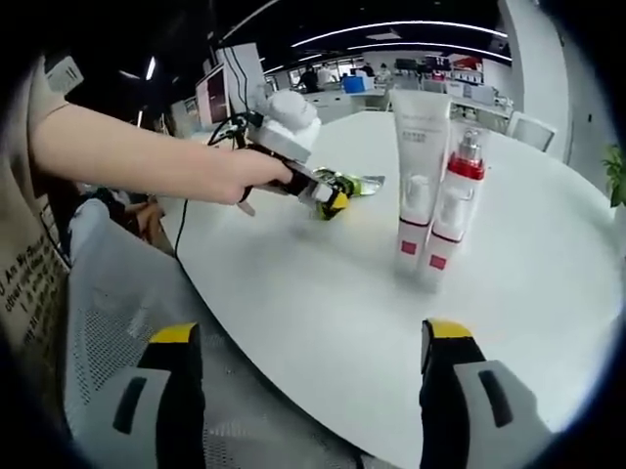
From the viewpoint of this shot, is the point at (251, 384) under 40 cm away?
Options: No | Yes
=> Yes
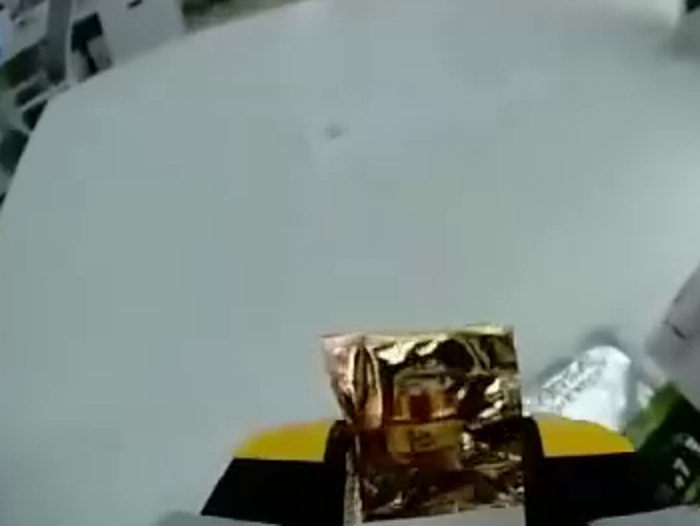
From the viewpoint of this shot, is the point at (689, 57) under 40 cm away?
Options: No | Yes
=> No
